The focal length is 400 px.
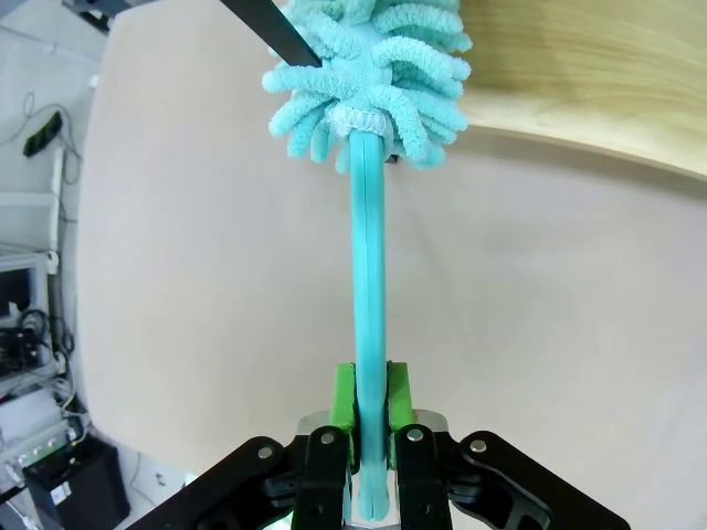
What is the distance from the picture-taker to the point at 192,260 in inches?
15.82

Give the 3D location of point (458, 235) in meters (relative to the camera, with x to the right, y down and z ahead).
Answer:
(0.087, -0.032, 0.346)

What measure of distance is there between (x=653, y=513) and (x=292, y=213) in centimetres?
55.6

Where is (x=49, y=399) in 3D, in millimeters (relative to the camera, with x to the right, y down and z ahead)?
(-1586, 648, 1529)

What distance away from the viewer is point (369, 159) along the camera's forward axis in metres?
0.117

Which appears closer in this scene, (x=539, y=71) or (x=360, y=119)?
(x=360, y=119)

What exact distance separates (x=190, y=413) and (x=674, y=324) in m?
0.541

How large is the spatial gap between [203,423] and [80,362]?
1.667 meters

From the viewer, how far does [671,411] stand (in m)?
0.318

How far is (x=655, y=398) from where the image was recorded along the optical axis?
0.321m

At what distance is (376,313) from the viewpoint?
121 millimetres

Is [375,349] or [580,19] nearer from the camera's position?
[375,349]

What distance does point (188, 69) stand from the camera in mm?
379

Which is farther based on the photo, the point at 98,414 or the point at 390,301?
the point at 98,414

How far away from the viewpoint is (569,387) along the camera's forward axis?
340mm

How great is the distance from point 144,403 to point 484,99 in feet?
1.634

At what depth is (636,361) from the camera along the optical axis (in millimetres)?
323

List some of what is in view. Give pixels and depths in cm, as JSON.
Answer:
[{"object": "duster", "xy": [369, 277], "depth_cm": 12.0}]
